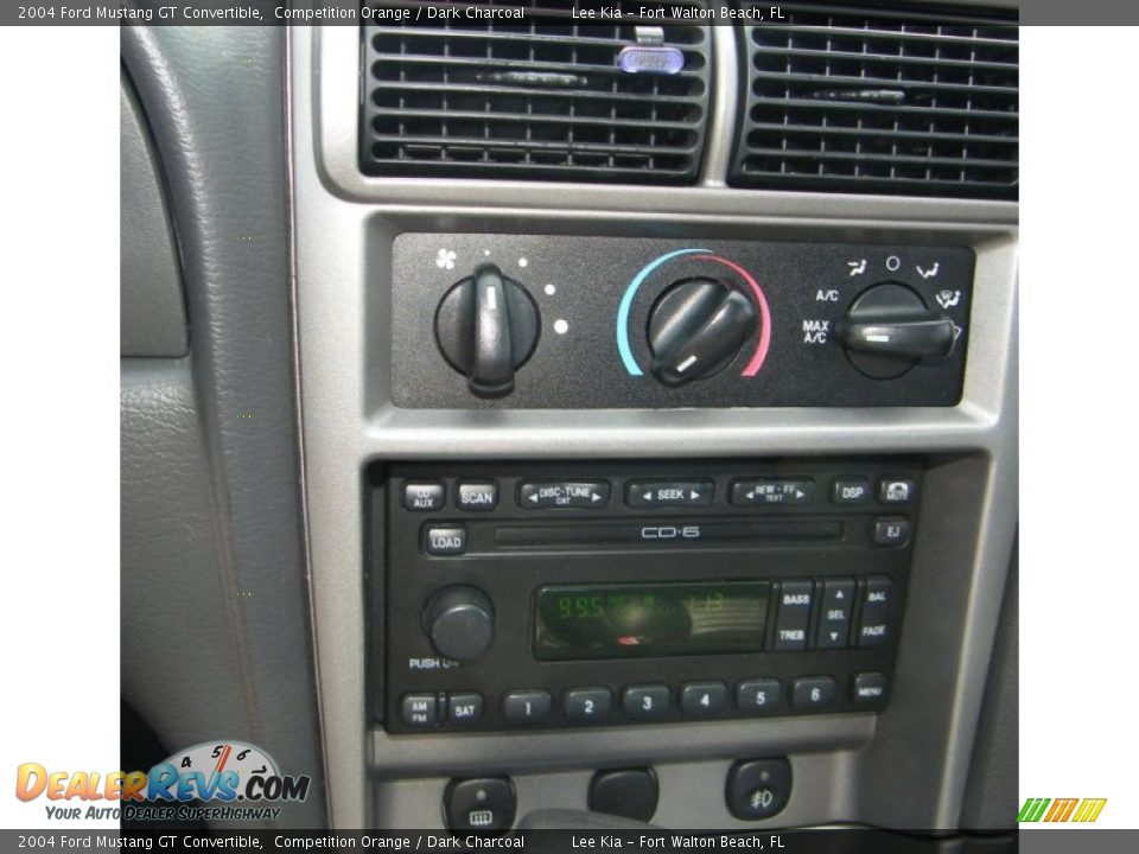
Operator: Depth of the cd slot from the viewer? Tell me briefly.
Robot: Estimated at 54.5cm.
Operator: I want to know how far the car radio is from the camera. Tell me briefly.
Robot: I'd estimate 54.9cm.
Operator: Report the depth value at the spot at pixel (369, 426). Tell me briefly.
Robot: Its depth is about 50.1cm.
Operator: What depth does the camera see the climate control panel at (676, 324) at? Tell me briefly.
Robot: That's 51.6cm.
Operator: Find the real distance, not the image one, between the car radio at (638, 591) and the cd slot at (663, 534). Tell me briefly.
Robot: ~2.3cm
Operator: how far is it the spot at pixel (441, 274) to the climate control panel at (676, 324)
Tell me briefly.
Robot: Estimated: 8.1cm.
Operator: What's the range from the camera to the spot at pixel (765, 316)? Tell me briefly.
Robot: Around 53.0cm.
